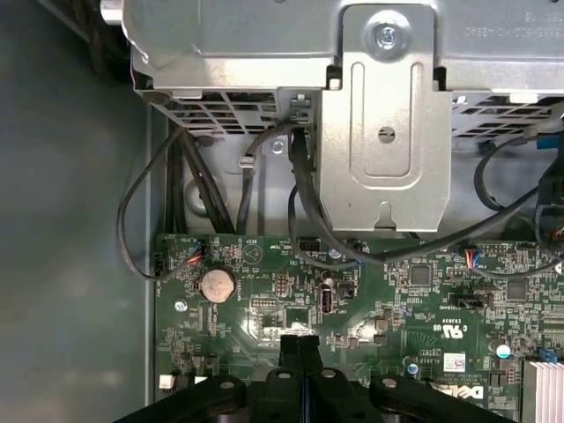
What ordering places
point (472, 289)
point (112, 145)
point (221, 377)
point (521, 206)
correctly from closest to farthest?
point (221, 377) < point (112, 145) < point (521, 206) < point (472, 289)

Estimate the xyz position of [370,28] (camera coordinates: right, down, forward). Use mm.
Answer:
(34, -69, 129)

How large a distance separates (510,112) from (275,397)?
0.16m

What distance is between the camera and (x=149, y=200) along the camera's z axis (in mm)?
208

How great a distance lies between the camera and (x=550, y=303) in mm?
208

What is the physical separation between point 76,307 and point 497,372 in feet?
0.77

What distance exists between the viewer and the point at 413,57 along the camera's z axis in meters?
0.13

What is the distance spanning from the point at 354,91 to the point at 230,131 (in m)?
0.10

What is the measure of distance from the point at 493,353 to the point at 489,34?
180 mm

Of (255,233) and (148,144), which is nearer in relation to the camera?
(148,144)

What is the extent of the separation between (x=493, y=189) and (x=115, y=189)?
0.735 ft

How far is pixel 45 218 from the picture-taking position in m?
0.12

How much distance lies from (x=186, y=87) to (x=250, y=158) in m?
0.09

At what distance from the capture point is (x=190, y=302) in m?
0.22

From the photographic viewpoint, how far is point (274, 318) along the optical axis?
214 mm

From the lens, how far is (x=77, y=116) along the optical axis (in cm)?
13.7

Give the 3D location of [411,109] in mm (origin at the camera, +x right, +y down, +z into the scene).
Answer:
(49, -39, 129)

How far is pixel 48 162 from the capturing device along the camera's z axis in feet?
0.39

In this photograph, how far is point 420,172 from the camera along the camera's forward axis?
0.13 m

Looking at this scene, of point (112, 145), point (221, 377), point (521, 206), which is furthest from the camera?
point (521, 206)

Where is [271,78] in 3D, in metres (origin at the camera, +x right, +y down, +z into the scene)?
(-0.003, -0.052, 0.133)

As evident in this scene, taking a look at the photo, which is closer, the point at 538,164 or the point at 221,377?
the point at 221,377

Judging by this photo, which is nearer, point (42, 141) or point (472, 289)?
point (42, 141)
